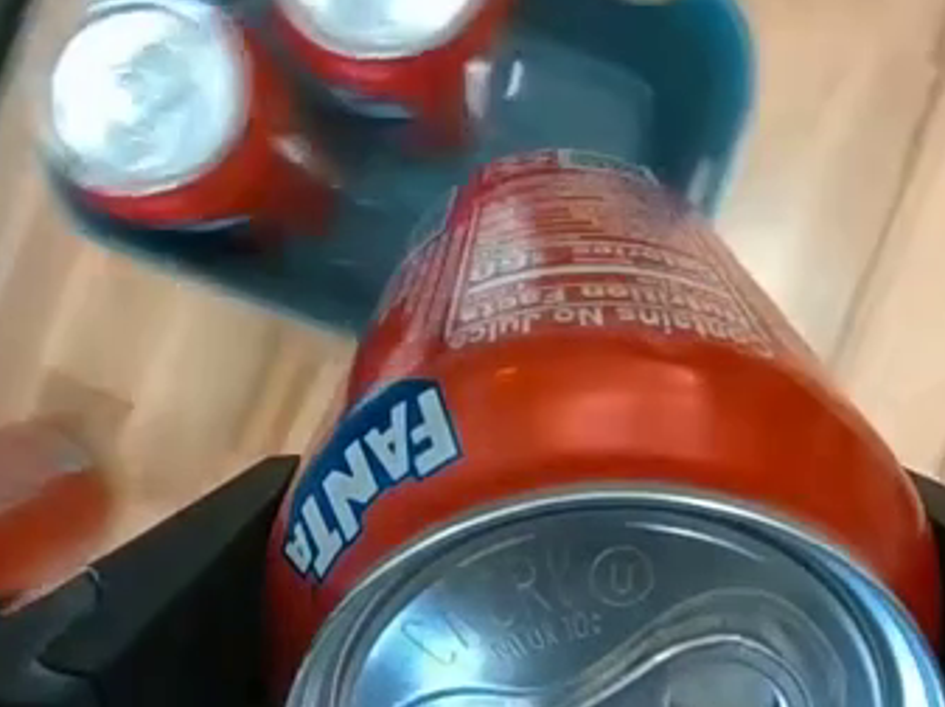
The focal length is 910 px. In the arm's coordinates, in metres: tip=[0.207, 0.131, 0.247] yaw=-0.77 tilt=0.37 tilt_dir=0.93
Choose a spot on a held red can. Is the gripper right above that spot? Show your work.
Held red can: at (618, 526)
Where the gripper would land: (582, 498)
Error right in the picture ~ 0.001 m
Error up in the picture ~ 0.005 m (measured in the arm's xy plane; from this camera angle, the point appears below the landing spot)
Picture right, in the arm's axes = (cos(yaw), sin(yaw)) = (cos(-0.77), sin(-0.77)) = (0.718, -0.696)
Picture up, in the arm's axes = (-sin(yaw), cos(yaw)) = (0.696, 0.718)
Move = error right * picture right + error up * picture up = 0.001 * (0.718, -0.696) + 0.005 * (0.696, 0.718) = (0.004, 0.003) m
Goal = tip + move = (0.207, 0.131) + (0.004, 0.003) = (0.211, 0.134) m
Distance to move = sqrt(0.004**2 + 0.003**2) = 0.005 m
Lined up (within 0.02 m)? 0.005 < 0.02, so yes
